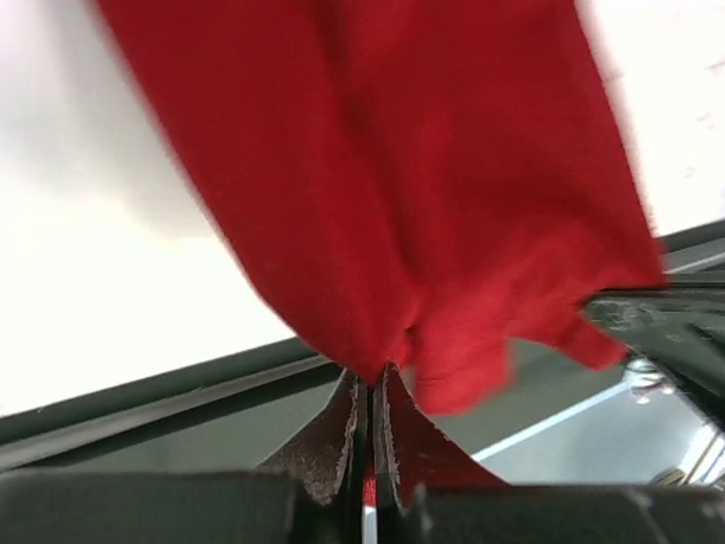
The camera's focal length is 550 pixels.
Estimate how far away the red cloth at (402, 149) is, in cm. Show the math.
Physical size ~ 15.3 cm
Edges: (210, 212), (602, 85)
Apparent size = sqrt((602 - 210)**2 + (212 - 85)**2) = 412 px
Distance = focal length * physical size / apparent size = 550 * 15.3 / 412 = 20.4 cm
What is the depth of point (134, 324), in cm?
20.2
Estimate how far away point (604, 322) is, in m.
0.212
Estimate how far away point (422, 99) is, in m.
0.198
